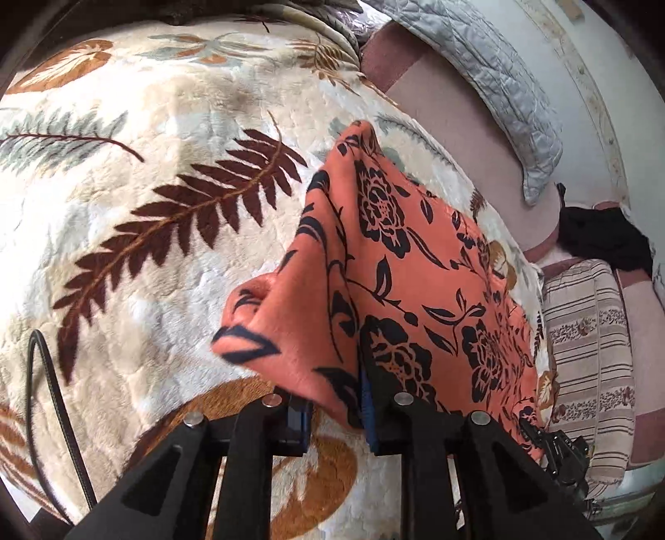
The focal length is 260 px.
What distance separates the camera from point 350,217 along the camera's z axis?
0.161 metres

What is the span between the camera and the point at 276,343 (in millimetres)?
82

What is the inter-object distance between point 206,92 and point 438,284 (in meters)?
0.236

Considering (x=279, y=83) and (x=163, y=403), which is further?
(x=279, y=83)

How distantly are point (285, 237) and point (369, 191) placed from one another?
8.0 cm

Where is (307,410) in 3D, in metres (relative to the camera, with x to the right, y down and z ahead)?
(-0.008, 0.042, 0.079)

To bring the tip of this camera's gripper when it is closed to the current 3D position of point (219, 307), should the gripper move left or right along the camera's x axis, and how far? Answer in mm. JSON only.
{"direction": "left", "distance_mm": 60}

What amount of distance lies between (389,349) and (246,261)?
10.0 cm

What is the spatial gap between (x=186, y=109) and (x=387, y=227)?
17.8cm

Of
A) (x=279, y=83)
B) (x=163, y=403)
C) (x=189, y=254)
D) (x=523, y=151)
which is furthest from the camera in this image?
(x=523, y=151)

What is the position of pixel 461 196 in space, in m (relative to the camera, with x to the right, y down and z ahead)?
(0.226, -0.155, 0.383)

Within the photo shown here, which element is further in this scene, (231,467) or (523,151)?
(523,151)

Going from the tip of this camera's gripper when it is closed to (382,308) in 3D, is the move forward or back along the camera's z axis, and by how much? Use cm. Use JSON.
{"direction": "forward", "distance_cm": 2.5}

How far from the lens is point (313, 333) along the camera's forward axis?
0.093 m

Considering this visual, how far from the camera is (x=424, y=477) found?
0.152 ft

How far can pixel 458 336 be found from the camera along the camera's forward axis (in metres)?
0.175

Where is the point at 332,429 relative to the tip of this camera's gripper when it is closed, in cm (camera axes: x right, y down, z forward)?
(0.1, 5.6, 1.2)

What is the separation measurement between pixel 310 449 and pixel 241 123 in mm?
235

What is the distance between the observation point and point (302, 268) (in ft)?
0.336

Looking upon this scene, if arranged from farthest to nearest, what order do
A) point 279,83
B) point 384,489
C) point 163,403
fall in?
point 279,83
point 384,489
point 163,403

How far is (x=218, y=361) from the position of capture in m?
0.118

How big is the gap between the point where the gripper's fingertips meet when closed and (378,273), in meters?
0.064

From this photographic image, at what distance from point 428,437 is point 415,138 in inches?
16.84

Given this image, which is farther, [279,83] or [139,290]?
[279,83]

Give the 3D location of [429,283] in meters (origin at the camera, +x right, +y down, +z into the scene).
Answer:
(0.076, -0.001, 0.186)

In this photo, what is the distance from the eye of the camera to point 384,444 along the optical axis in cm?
6.6

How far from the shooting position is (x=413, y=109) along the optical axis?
16.83 inches
